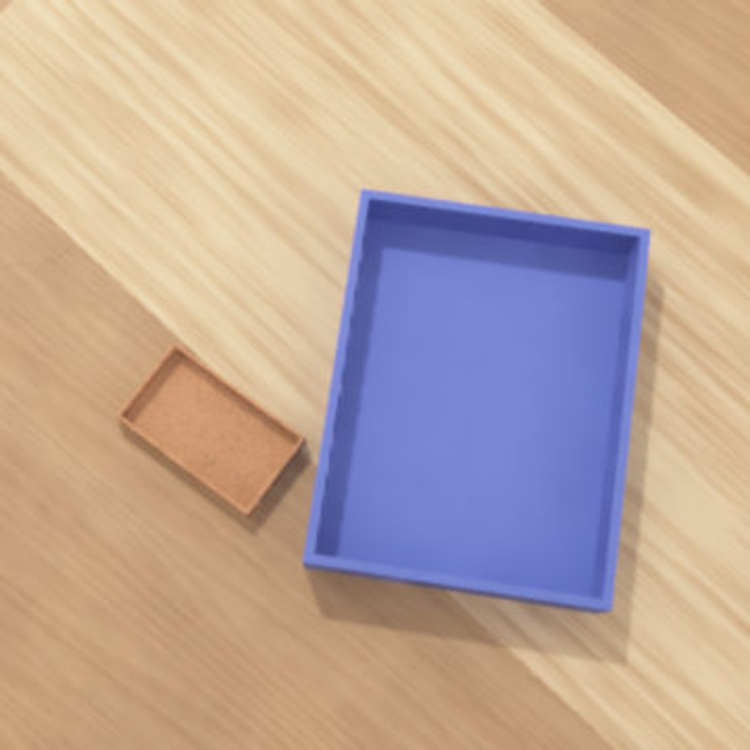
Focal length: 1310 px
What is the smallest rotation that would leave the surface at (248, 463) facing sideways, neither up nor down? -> Around 90°.
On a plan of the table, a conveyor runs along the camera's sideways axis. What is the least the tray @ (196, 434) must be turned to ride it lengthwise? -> Around 36°.
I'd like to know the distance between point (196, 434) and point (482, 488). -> Around 123 mm.
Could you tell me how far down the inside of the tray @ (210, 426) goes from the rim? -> Around 9 mm.
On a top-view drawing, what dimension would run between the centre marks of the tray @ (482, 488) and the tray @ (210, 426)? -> Around 113 mm.
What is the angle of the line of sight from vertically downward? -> Around 13°.
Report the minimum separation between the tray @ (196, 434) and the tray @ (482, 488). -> Around 7 mm.
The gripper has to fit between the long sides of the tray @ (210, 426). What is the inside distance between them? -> Around 37 mm.
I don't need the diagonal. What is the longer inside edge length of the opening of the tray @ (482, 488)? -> Around 152 mm.
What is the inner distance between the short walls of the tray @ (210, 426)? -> Around 67 mm.
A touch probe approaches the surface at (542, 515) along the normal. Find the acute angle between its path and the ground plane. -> Around 90°.
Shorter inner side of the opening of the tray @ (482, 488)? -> Around 115 mm.
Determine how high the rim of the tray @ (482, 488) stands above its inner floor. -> Around 25 mm.
